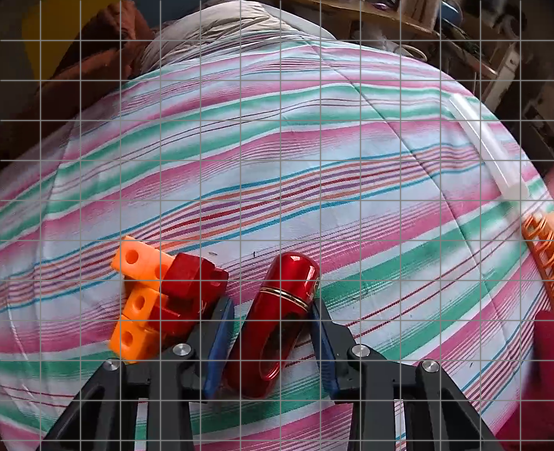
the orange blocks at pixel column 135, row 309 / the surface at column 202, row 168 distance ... 10.5 cm
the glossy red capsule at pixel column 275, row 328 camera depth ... 9.3 cm
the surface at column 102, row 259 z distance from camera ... 12.7 cm
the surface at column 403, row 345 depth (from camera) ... 10.8 cm
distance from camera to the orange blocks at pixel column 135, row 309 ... 9.7 cm
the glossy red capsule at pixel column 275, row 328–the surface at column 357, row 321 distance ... 5.0 cm
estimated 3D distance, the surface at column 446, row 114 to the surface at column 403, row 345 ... 27.7 cm
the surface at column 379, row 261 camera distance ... 13.3 cm
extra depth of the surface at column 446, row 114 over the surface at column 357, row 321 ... 10.7 cm
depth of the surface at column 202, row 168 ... 16.2 cm
